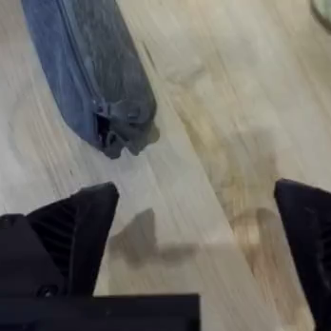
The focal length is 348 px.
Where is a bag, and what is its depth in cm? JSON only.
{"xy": [81, 57], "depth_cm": 25.3}
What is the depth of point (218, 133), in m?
0.341
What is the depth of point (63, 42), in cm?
25.4
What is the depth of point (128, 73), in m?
0.287
